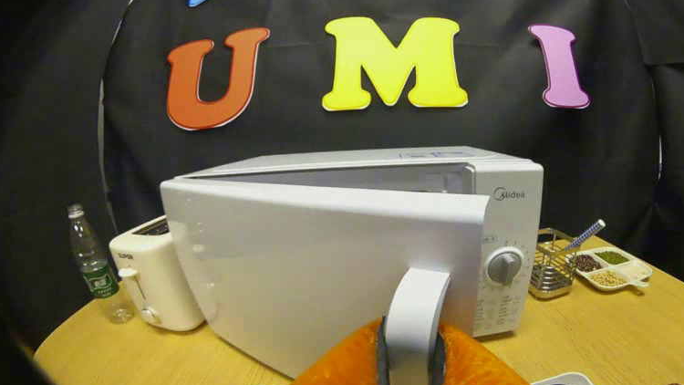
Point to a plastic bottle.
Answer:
(94, 266)

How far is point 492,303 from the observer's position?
26.7 cm

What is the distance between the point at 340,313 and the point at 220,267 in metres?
0.122

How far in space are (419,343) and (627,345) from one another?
0.352 meters

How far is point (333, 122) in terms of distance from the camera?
0.664 metres

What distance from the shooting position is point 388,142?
65.9 centimetres

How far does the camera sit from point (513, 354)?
0.818 feet

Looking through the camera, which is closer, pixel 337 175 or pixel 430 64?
pixel 337 175

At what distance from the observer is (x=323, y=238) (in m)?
0.149

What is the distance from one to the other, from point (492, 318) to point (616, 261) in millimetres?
339

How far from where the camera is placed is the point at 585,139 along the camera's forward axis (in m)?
0.558

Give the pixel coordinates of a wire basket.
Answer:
(553,266)

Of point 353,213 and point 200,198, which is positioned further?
point 200,198

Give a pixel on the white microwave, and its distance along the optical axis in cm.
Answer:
(474,180), 23.3 cm

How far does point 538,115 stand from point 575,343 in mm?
606

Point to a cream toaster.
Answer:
(150,275)

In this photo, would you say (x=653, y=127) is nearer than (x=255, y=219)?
No

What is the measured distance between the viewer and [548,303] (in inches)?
12.86

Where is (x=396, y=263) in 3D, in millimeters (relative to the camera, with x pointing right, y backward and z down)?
(24, -131, 38)

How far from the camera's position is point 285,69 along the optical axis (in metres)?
0.649

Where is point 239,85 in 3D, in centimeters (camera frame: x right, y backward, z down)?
(-26.9, -65.2, -29.3)

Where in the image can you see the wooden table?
(135, 376)
